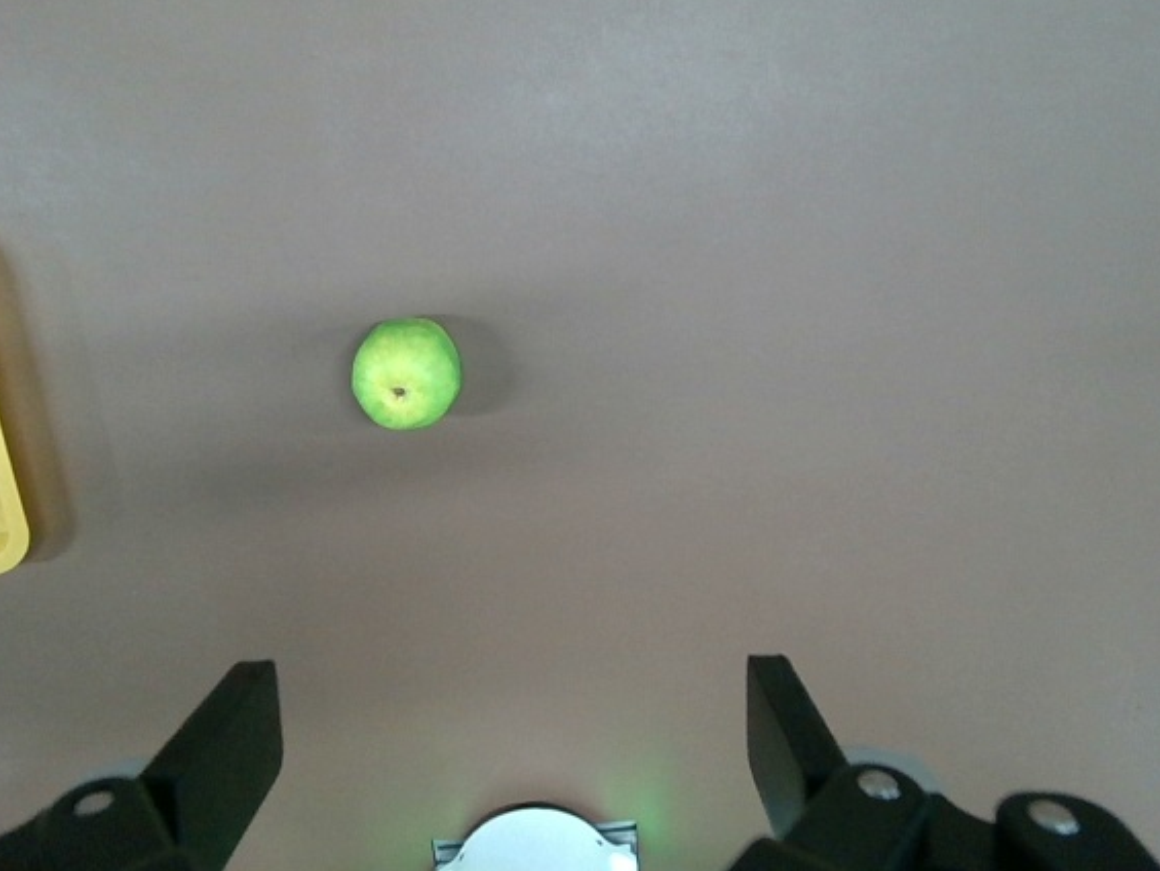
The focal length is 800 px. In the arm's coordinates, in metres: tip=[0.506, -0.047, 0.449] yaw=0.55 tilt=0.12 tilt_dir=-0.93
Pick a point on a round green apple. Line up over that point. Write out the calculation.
Round green apple: pixel (405, 364)
Spot straight below the gripper: (539, 323)
Offset right in the picture ≈ -0.091 m
Offset up in the picture ≈ -0.017 m
Picture right, in the arm's axes = (cos(yaw), sin(yaw)) = (cos(0.55), sin(0.55)) = (0.853, 0.523)
Picture up, in the arm's axes = (-sin(yaw), cos(yaw)) = (-0.523, 0.853)
Move = offset right × picture right + offset up × picture up = -0.091 × (0.853, 0.523) + (-0.017) × (-0.523, 0.853) = (-0.069, -0.062) m
New position = tip + move = (0.506, -0.047) + (-0.069, -0.062) = (0.437, -0.109) m
Distance to move = √((-0.069)² + (-0.062)²) = 0.093 m
Lined up already (within 0.02 m)? 0.093 ≥ 0.02, so no
